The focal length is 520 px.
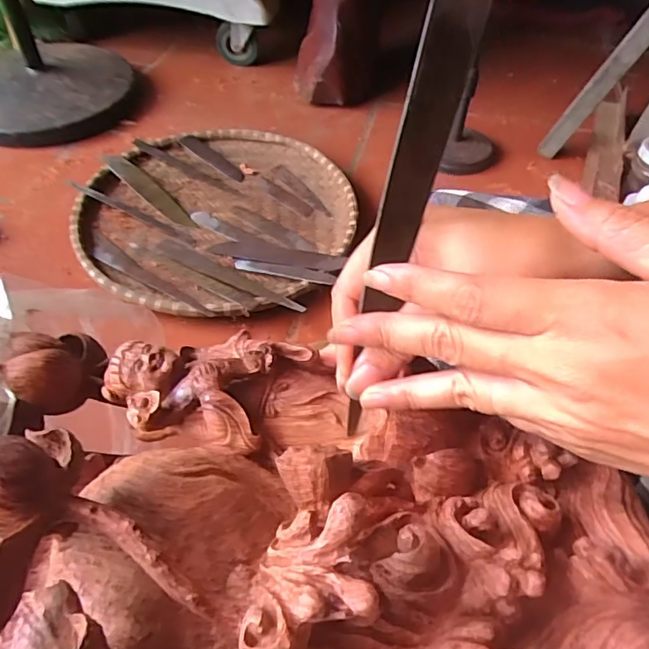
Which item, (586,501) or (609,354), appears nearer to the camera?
(609,354)

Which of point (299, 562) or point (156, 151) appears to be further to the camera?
point (156, 151)

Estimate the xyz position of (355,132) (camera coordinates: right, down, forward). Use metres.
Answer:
(0.048, -0.297, 0.804)

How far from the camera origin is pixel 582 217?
0.19 metres

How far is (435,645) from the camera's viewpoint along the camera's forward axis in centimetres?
15.5

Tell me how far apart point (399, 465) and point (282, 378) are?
0.07 metres

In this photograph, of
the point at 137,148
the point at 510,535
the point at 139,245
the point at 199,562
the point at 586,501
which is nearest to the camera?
the point at 199,562

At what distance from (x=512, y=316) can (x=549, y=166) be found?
669mm

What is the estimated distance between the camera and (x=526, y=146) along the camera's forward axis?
0.83 m

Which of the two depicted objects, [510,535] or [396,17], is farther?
[396,17]

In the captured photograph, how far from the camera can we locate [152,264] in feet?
1.94

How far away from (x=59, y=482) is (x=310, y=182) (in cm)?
60.6

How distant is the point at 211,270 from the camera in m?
0.58

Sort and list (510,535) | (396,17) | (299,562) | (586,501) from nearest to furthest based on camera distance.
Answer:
(299,562) < (510,535) < (586,501) < (396,17)

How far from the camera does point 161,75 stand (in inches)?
33.63

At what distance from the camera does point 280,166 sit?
2.361ft

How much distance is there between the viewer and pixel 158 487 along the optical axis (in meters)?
0.18

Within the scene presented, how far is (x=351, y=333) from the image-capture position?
0.22 meters

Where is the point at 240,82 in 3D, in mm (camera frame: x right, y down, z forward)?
(-140, -402, 866)

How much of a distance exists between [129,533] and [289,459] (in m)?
0.06

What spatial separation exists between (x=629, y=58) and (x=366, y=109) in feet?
1.20

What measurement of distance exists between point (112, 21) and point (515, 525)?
1005 millimetres

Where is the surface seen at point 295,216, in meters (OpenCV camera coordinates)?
(-0.036, -0.138, 0.665)
